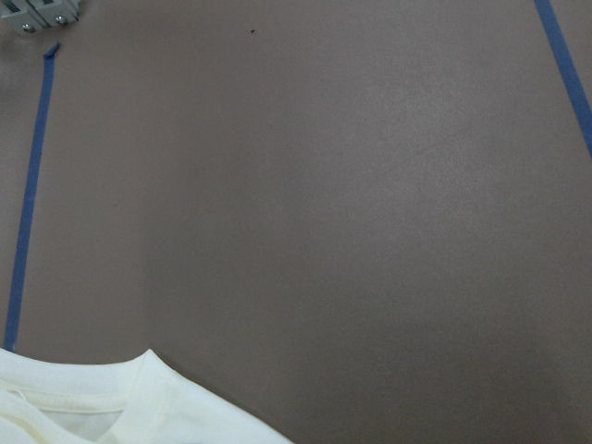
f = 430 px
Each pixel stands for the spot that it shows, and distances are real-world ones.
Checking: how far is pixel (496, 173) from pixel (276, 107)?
16.1 centimeters
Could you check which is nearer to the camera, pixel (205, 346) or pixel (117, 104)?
pixel (205, 346)
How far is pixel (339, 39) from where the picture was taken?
33.3 centimeters
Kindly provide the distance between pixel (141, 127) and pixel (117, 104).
3.4 centimeters
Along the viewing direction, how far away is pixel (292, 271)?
27.6 centimeters
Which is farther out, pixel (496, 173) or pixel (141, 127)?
pixel (141, 127)
